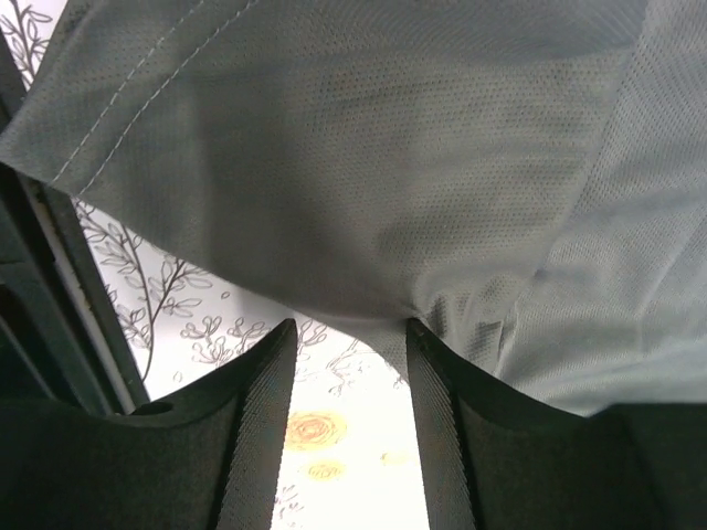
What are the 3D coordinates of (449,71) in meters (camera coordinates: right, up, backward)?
(0.022, 0.047, -0.101)

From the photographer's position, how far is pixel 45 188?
0.11 metres

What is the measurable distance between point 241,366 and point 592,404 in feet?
0.55

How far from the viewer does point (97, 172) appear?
10.4 cm

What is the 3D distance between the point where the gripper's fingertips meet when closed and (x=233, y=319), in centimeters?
4.0

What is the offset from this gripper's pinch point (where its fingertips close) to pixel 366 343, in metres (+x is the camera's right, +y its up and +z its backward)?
(0.006, -0.008, -0.013)

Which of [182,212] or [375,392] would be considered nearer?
[182,212]

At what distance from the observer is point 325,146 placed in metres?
0.11

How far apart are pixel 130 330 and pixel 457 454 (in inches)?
4.74

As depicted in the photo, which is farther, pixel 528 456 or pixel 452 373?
pixel 452 373

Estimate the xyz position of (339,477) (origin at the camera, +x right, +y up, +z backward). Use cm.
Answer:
(-0.8, -11.3, -23.5)

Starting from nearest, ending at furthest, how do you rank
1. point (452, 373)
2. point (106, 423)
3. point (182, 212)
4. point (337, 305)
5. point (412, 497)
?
point (106, 423) < point (452, 373) < point (182, 212) < point (337, 305) < point (412, 497)

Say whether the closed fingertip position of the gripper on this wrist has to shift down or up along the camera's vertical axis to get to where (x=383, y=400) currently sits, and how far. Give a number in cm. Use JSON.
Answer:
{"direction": "down", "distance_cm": 3.8}

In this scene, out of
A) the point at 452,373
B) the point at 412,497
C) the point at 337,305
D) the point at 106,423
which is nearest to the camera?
the point at 106,423

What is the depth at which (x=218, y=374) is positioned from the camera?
0.307ft

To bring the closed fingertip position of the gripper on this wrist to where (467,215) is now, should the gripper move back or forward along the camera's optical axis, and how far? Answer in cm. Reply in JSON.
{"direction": "back", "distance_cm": 2.5}

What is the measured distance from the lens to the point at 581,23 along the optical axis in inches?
3.89

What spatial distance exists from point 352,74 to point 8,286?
120mm

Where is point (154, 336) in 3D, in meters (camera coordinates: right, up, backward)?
(-0.069, -0.023, -0.149)

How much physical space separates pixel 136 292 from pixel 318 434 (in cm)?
11.1

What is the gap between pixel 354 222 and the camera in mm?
124

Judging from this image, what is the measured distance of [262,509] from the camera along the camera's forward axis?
3.59 inches

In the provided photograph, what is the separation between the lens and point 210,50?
0.305ft

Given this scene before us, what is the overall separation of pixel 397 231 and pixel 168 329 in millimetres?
85

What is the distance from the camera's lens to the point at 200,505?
2.43 inches

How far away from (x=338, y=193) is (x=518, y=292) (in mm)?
73

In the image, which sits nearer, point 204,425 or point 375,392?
point 204,425
